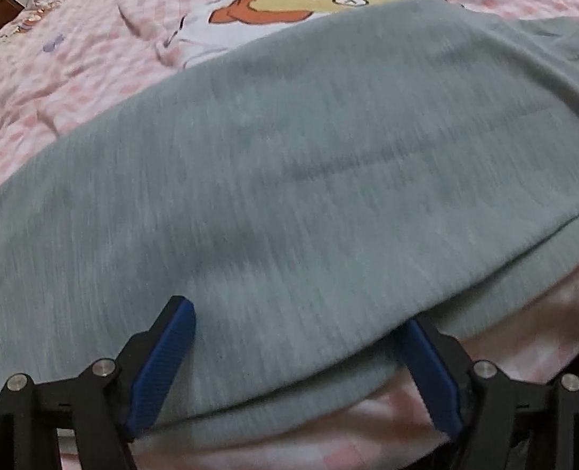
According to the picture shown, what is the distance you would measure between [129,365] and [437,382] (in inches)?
3.25

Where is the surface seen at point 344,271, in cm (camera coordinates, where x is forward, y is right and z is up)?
(11.9, 2.0, -1.3)

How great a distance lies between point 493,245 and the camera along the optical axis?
11.3 cm

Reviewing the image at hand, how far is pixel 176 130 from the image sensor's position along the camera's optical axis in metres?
0.140

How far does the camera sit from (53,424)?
0.059 meters

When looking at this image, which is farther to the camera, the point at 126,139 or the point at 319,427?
the point at 126,139

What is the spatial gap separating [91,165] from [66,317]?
7.5 centimetres

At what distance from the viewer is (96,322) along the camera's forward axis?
0.120 metres

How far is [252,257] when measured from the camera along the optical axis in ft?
0.403

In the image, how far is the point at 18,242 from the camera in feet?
0.445

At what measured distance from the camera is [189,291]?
121mm

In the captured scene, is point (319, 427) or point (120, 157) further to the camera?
point (120, 157)

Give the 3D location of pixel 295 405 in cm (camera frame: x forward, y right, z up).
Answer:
(10.6, 0.2, -6.1)

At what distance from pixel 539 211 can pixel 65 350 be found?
0.228 meters

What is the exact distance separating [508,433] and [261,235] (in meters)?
0.105

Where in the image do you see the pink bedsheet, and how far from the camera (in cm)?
(65, 66), 31.4 cm

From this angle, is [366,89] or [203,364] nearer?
[203,364]

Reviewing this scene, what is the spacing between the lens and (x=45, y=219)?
0.447ft
